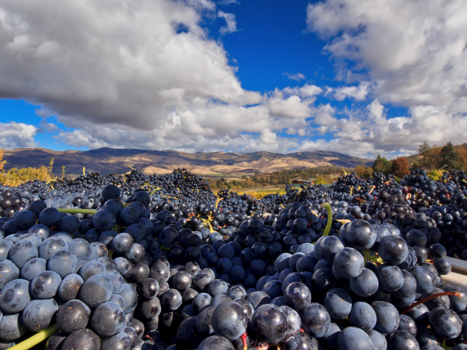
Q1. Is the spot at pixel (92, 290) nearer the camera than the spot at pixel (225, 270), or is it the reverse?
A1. the spot at pixel (92, 290)

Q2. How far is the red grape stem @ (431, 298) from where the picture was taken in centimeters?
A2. 11.0 centimeters

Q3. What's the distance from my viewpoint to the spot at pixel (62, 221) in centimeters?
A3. 13.1 centimeters

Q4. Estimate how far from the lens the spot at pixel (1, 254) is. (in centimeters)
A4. 10.2 centimeters

